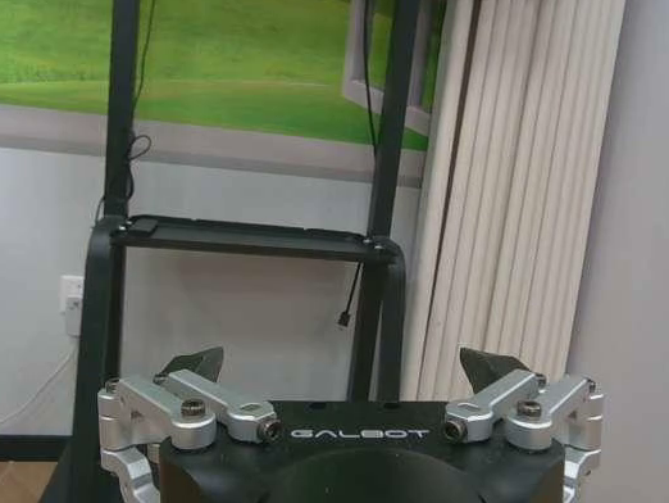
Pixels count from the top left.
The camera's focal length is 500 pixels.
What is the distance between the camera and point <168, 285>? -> 1097 mm
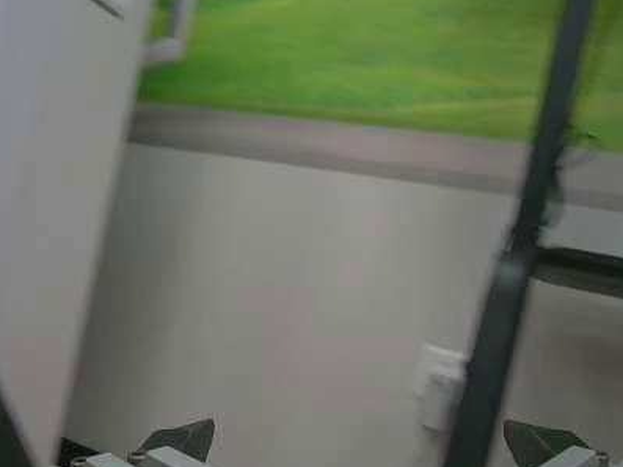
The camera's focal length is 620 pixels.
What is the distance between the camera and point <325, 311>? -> 1055 mm
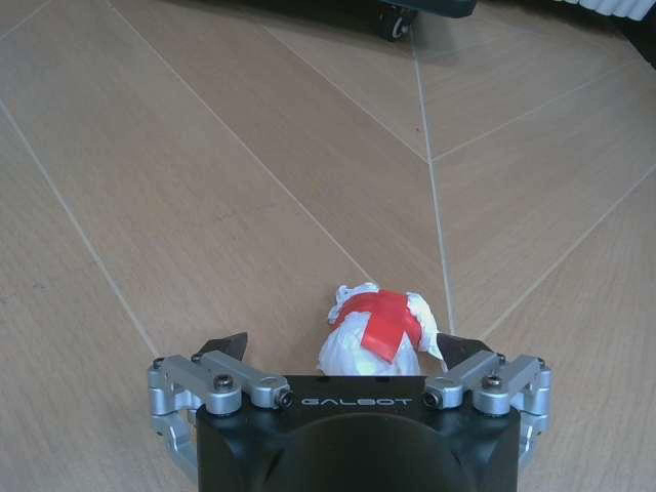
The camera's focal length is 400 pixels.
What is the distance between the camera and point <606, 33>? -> 726 mm
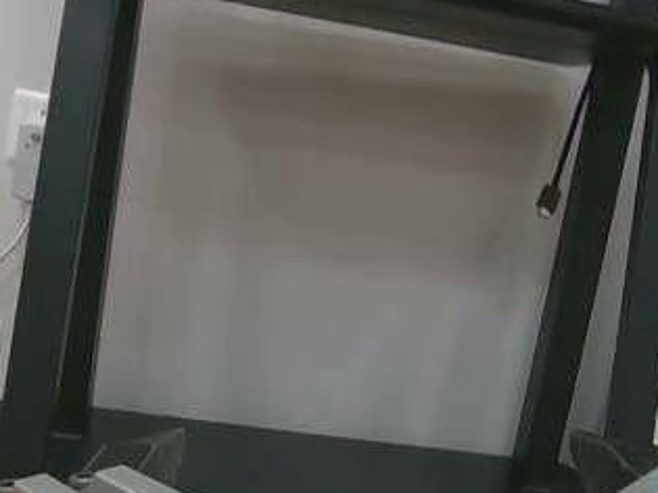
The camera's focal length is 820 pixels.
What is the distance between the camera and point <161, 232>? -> 974 mm
